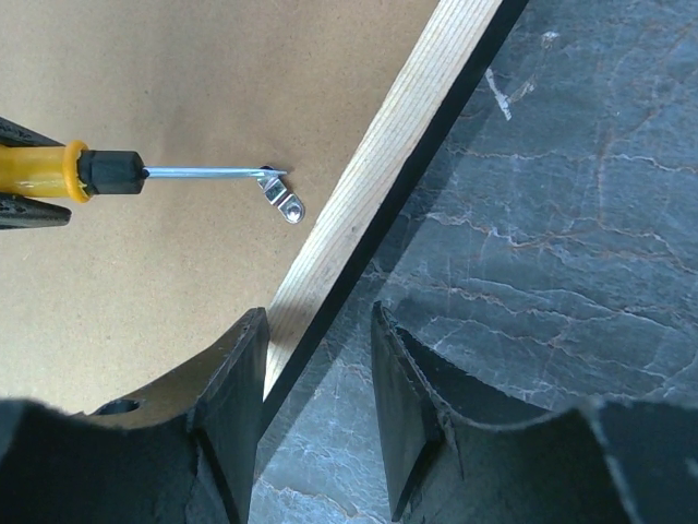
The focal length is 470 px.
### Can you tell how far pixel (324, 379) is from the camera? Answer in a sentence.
Looking through the camera, pixel (324, 379) is about 0.168 m away.

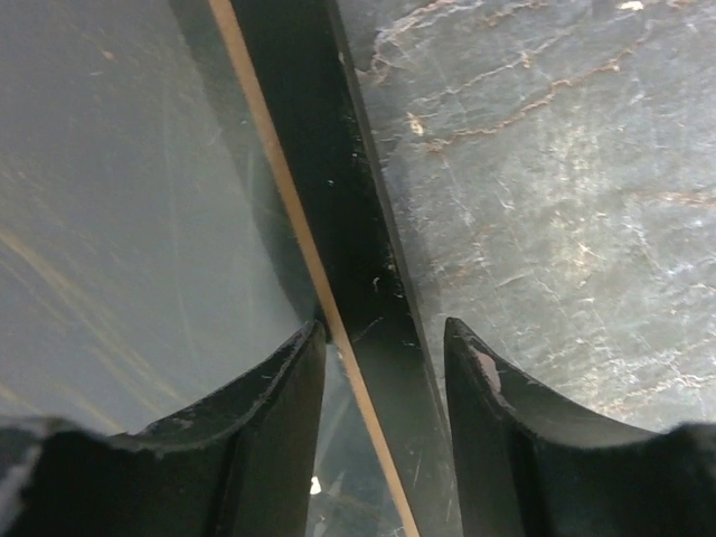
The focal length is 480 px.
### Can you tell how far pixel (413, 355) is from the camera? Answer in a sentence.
Looking through the camera, pixel (413, 355) is about 0.160 m away.

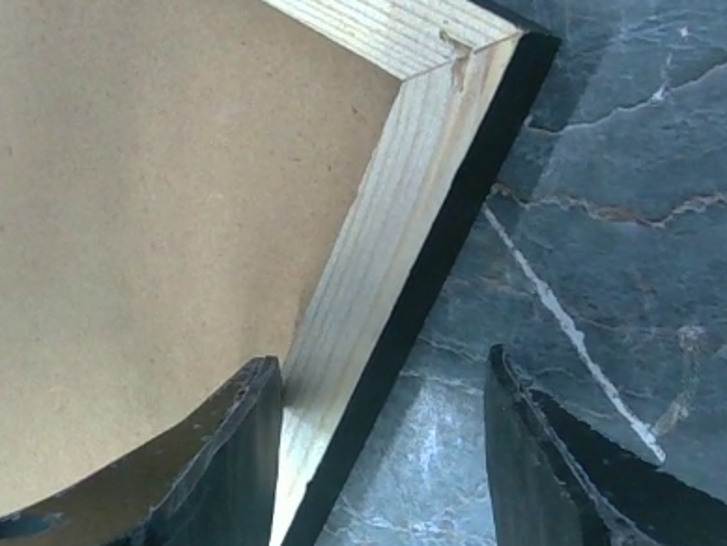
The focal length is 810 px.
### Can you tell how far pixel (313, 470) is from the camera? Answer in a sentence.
Looking through the camera, pixel (313, 470) is about 0.160 m away.

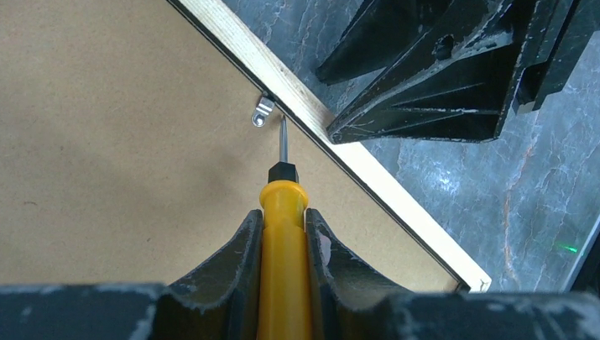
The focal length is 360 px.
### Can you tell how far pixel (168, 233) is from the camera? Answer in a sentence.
Looking through the camera, pixel (168, 233) is about 0.175 m away.

